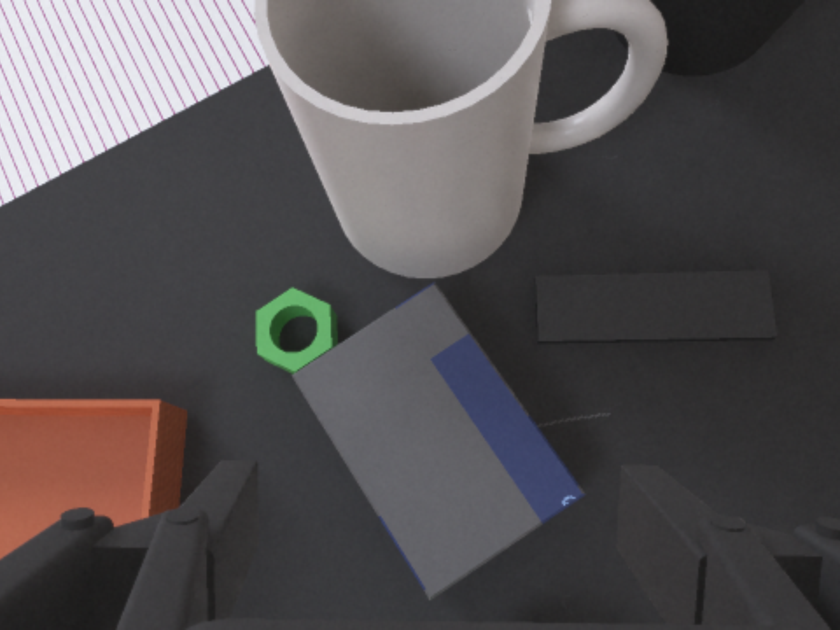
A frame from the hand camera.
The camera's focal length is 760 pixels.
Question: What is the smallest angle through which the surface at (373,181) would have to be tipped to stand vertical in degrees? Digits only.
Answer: 0

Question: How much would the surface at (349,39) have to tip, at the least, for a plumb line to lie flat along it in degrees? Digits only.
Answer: 0

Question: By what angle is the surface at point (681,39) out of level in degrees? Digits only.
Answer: 82

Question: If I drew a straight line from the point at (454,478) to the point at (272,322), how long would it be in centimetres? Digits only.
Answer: 8.3

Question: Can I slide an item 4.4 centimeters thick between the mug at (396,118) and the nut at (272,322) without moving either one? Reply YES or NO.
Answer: NO.

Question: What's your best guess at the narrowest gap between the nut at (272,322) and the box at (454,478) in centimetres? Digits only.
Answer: 0.5

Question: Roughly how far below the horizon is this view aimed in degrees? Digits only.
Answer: 74

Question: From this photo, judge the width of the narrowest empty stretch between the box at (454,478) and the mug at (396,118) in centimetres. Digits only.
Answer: 1.0

